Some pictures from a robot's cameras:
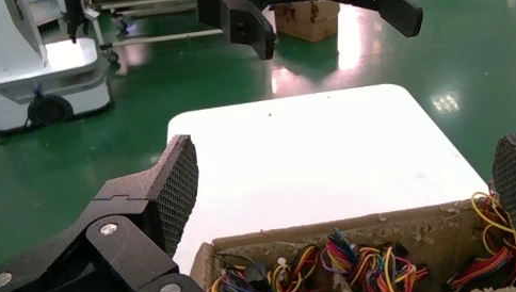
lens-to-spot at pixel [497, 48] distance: 2.66 m.
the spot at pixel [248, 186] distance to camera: 0.87 m.
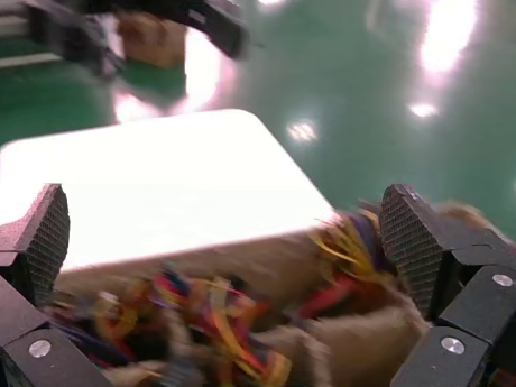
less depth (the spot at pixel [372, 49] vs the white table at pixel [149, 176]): The white table at pixel [149, 176].
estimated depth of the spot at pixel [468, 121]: 2.59 m.
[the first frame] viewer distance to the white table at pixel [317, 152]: 0.93 m.
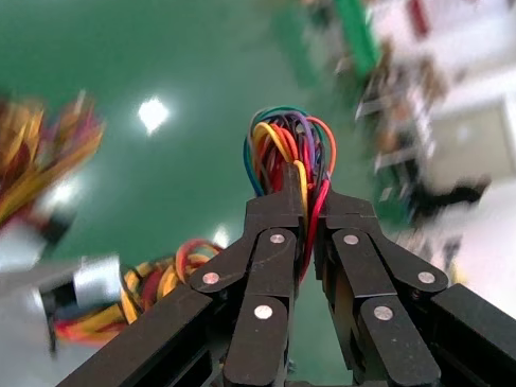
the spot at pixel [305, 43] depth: 4.95 m.
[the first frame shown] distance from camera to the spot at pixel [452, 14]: 3.14 m.
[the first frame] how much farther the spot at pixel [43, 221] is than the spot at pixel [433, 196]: 1.09 m.
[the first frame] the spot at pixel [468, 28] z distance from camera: 2.94 m.
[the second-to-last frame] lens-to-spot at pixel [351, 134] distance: 2.42 m.
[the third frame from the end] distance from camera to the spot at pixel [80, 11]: 2.68 m.
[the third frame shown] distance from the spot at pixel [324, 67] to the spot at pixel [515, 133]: 3.04 m.
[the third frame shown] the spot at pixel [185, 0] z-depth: 2.85 m.
